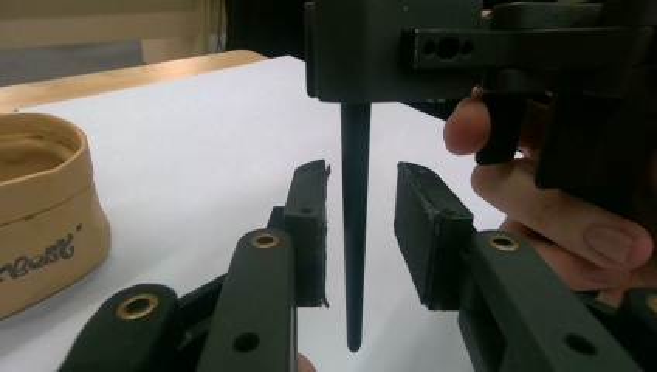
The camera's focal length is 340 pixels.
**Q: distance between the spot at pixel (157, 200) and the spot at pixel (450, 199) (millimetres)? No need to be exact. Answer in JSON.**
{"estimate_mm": 231}

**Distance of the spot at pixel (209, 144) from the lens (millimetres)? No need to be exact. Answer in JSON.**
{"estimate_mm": 326}

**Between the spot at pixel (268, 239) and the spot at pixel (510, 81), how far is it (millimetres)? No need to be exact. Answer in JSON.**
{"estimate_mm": 71}

